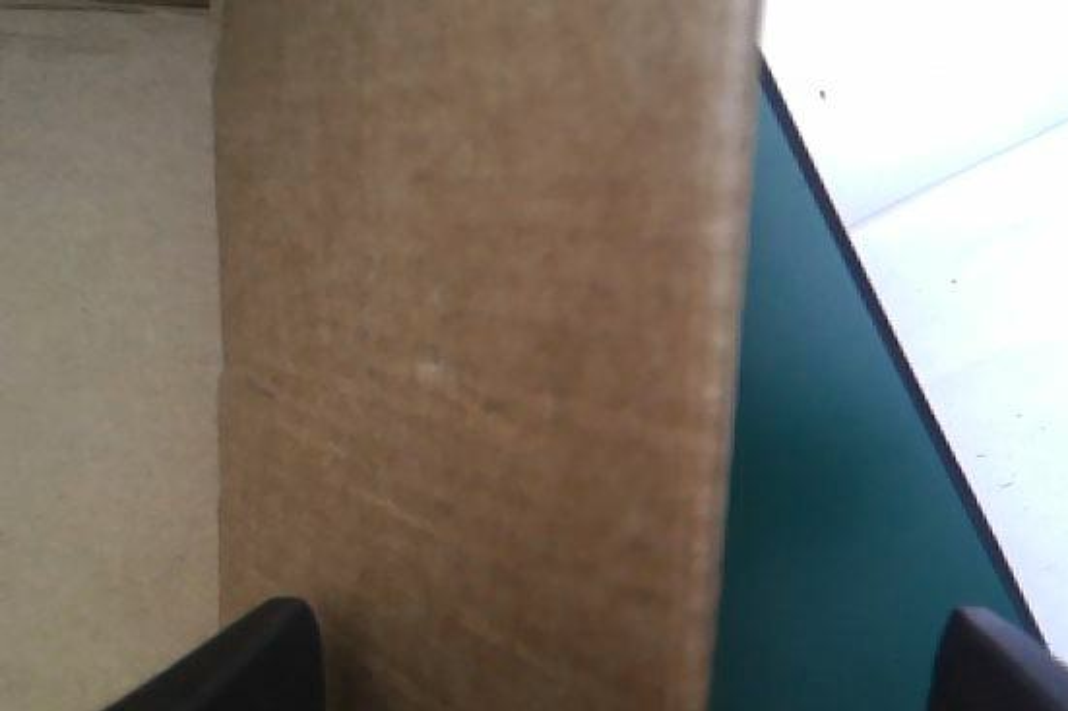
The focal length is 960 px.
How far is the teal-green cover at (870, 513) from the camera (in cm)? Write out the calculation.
True span ≈ 5.1 cm
Endpoints: (731, 502), (980, 522)
Span in pixels = √((980 - 731)² + (522 - 502)²) = 250 px
Distance = focal length × true span / span in pixels = 960 × 5.1 / 250 = 19.6 cm
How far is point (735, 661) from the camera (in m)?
0.198
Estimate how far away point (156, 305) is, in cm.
18.5
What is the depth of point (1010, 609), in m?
0.193
